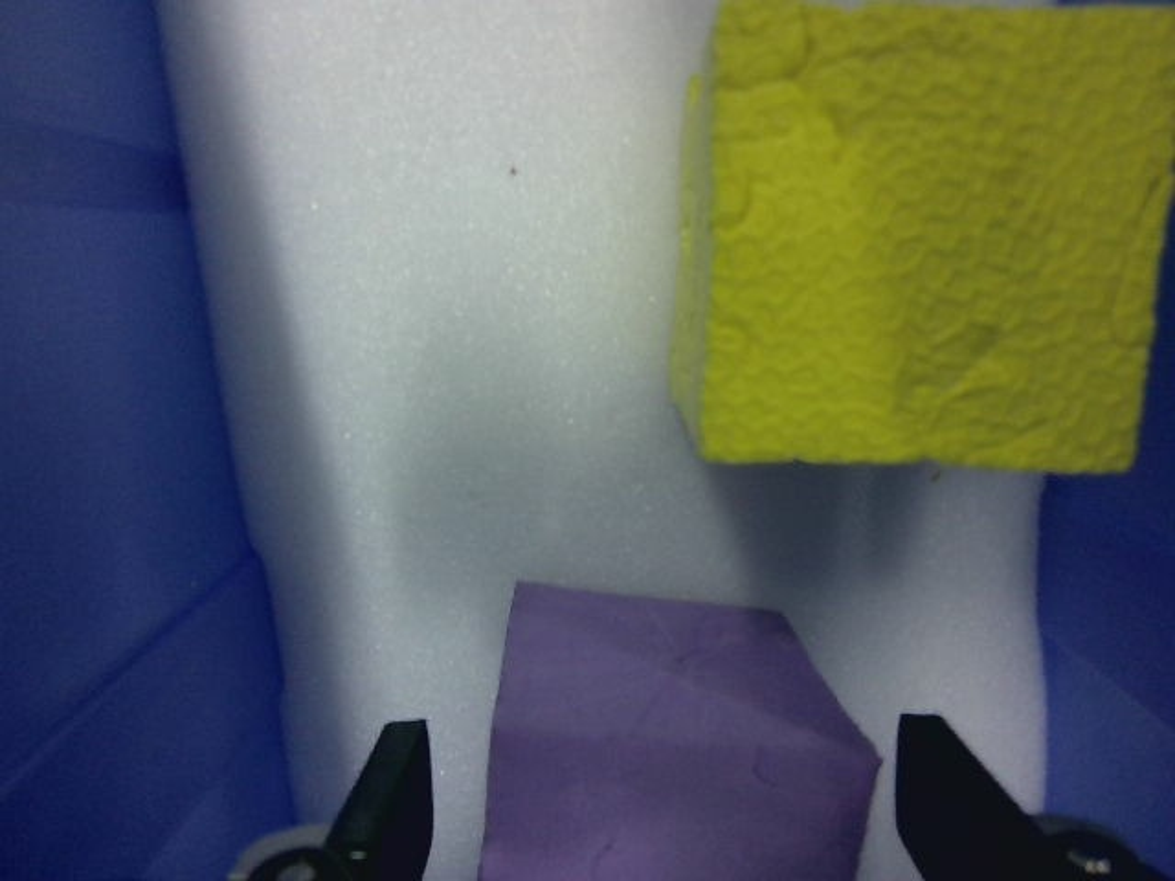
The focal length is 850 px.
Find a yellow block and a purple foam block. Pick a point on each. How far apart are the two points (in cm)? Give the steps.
Yellow block: pixel (928, 188), depth ≈ 11.0 cm
Purple foam block: pixel (674, 742), depth ≈ 13.3 cm
Difference in the image plane ≈ 8.6 cm
Depth difference = 13.3 − 11.0 = 2.3 cm
Straight-line distance = √(difference in the image plane² + depth difference²) = √(8.6² + 2.3²) = 8.9 cm
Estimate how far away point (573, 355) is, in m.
0.176
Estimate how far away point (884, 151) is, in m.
0.109
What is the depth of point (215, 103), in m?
0.165
